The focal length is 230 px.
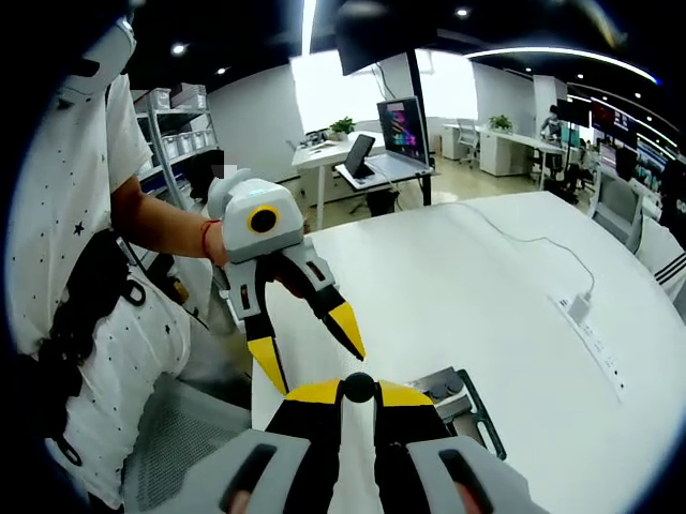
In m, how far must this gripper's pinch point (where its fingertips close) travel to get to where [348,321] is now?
0.07

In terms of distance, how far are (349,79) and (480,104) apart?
106.33 inches

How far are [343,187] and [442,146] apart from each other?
237.2 centimetres

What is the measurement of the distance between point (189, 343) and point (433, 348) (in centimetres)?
36.1

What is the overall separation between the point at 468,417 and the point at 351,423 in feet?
0.49

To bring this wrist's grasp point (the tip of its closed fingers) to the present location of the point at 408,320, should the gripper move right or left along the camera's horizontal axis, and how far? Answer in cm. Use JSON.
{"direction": "right", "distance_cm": 9.0}

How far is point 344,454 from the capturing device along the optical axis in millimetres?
217

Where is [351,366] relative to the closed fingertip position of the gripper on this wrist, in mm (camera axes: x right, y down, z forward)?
(-7, 82, 195)

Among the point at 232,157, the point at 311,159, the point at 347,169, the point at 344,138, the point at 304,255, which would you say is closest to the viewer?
the point at 304,255

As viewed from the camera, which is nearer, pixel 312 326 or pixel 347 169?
pixel 312 326

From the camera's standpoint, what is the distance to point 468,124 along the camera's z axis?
295.1cm

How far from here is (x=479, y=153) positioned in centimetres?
304.5

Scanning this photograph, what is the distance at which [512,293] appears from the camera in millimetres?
363

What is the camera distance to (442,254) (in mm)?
489

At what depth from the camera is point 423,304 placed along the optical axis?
38.9 centimetres

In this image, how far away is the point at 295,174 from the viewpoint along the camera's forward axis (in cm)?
393.3

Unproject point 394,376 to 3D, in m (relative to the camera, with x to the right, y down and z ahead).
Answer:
(0.060, 0.150, 0.296)

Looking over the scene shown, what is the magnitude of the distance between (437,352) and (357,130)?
425.6 centimetres

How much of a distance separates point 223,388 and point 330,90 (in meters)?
4.37

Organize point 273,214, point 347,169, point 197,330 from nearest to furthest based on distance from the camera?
1. point 273,214
2. point 197,330
3. point 347,169

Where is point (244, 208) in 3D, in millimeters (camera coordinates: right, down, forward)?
(-86, -50, 162)

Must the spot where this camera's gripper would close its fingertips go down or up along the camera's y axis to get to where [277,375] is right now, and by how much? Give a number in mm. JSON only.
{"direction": "down", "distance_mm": 21}

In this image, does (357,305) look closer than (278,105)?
Yes

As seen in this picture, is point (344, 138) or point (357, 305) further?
point (344, 138)

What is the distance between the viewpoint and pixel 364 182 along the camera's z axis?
647 mm

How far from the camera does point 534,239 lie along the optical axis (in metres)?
0.47

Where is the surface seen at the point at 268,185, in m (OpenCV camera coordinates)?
(-0.074, -0.074, 0.179)
